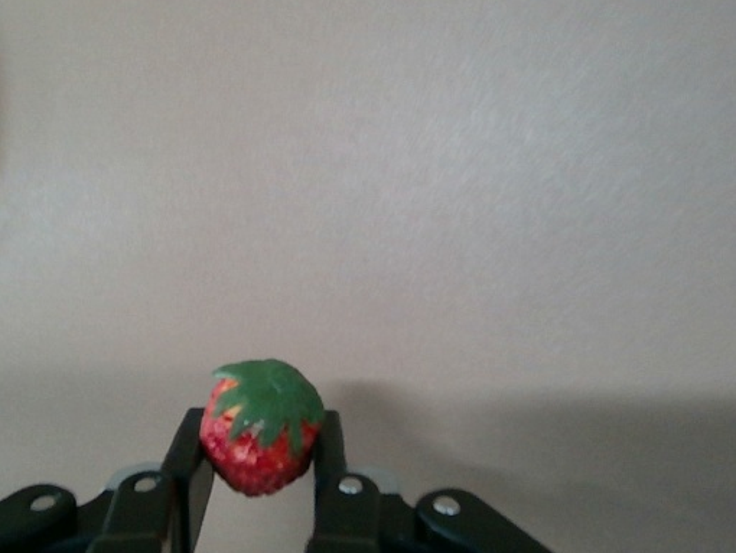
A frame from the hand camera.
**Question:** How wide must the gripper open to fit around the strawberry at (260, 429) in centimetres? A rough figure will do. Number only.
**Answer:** 3

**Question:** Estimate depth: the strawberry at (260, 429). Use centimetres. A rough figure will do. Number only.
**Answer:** 13

